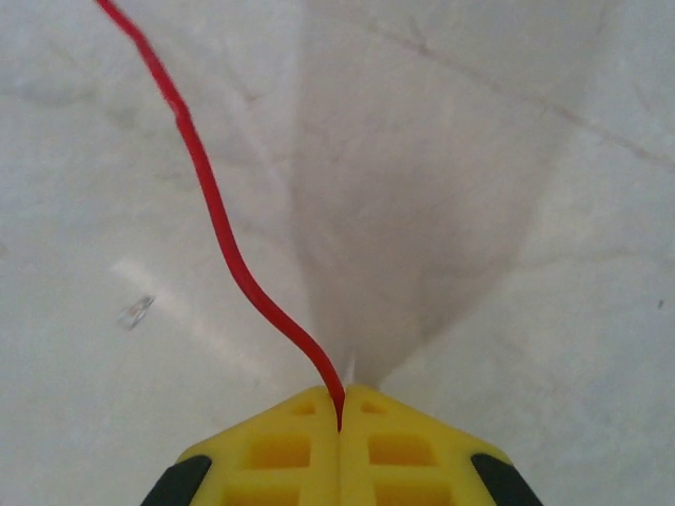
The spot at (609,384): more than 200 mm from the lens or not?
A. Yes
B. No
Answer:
B. No
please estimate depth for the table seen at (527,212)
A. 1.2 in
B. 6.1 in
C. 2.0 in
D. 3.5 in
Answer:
D. 3.5 in
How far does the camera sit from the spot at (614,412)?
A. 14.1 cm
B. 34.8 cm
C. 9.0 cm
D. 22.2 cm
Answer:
C. 9.0 cm
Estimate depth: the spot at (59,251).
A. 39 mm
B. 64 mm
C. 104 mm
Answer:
C. 104 mm
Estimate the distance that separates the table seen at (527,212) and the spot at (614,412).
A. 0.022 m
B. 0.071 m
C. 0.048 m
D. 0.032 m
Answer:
C. 0.048 m
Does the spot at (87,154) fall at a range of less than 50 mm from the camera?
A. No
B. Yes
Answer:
A. No
